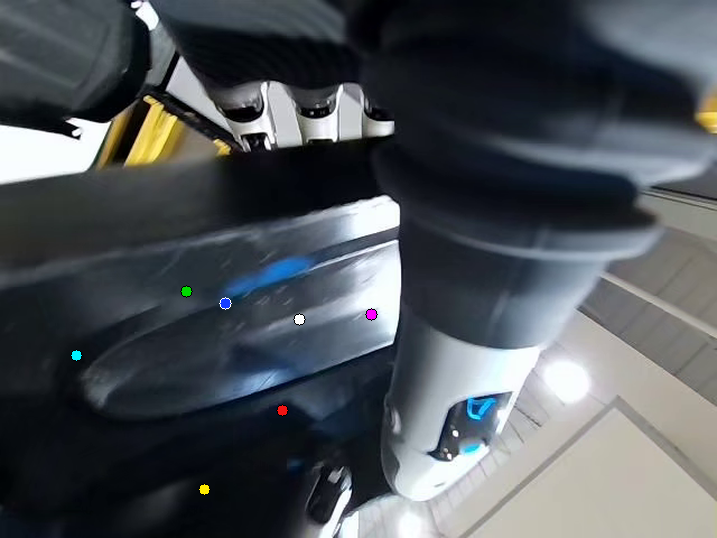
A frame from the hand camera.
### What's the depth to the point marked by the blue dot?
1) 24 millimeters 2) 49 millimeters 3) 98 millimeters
3

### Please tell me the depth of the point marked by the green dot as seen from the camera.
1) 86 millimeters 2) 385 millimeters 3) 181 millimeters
1

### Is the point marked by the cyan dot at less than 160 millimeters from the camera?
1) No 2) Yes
2

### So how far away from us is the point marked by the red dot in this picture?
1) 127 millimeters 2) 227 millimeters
1

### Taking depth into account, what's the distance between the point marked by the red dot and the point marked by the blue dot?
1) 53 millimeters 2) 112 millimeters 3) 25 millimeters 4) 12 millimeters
1

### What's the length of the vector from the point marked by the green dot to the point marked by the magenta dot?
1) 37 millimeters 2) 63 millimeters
2

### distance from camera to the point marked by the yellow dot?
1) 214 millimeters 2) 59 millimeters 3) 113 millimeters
3

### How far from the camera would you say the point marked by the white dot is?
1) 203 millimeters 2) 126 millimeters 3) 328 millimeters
2

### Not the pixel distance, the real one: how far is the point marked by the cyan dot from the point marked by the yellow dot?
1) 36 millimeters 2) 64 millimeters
2

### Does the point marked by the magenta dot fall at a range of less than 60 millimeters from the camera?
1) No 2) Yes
1

